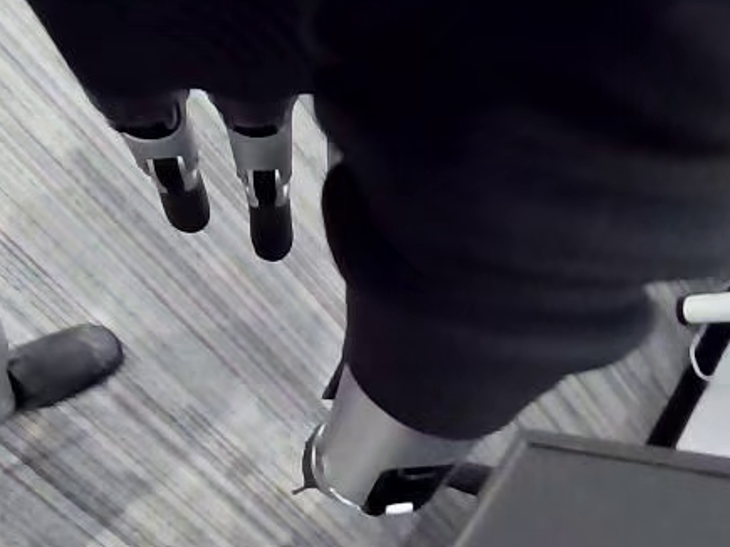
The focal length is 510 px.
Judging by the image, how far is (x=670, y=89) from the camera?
0.053 metres

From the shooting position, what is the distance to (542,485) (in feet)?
1.453

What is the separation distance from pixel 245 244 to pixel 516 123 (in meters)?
0.593

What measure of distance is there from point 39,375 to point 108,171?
230mm

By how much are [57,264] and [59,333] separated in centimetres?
7.3

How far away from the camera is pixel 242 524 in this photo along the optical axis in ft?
1.905

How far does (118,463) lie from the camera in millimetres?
523

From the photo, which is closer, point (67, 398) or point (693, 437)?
point (67, 398)

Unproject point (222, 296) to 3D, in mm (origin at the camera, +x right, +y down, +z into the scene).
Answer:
(-173, 28, 604)

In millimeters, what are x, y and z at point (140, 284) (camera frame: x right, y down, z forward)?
(-254, 13, 559)

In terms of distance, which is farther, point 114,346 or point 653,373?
point 653,373

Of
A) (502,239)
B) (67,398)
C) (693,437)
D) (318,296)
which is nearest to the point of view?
(502,239)

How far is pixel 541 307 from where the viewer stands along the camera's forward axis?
7.4 centimetres

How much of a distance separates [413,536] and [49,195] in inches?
24.89

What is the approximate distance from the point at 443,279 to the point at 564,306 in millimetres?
17

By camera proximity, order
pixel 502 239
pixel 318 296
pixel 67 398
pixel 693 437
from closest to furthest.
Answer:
1. pixel 502 239
2. pixel 67 398
3. pixel 318 296
4. pixel 693 437

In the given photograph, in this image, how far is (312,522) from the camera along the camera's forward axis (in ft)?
2.053

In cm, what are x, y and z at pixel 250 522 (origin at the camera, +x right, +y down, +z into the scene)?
(-13.9, 30.4, 58.7)

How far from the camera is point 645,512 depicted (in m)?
0.366

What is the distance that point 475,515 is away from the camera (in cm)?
46.5

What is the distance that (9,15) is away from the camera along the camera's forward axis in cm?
52.5

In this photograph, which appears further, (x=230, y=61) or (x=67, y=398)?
(x=67, y=398)

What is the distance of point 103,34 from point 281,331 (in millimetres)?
570
